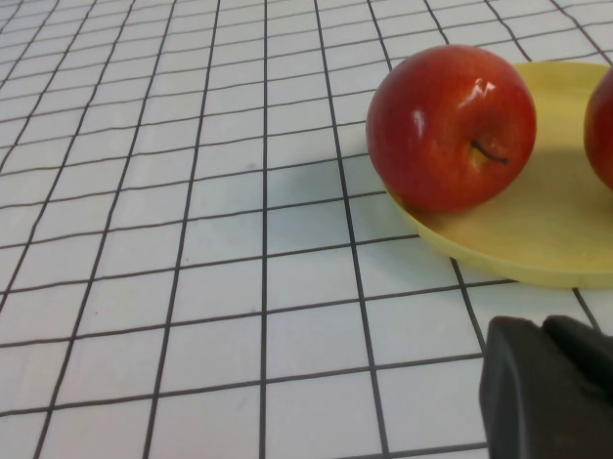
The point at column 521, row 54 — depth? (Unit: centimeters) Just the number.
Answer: 44
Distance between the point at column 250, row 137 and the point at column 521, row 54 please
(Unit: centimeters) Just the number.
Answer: 21
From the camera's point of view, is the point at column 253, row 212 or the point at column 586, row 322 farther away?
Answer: point at column 253, row 212
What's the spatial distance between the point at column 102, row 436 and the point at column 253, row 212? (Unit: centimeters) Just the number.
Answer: 15
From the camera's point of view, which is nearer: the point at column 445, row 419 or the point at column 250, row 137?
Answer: point at column 445, row 419
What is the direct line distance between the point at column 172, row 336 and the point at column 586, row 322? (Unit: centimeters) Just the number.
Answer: 19
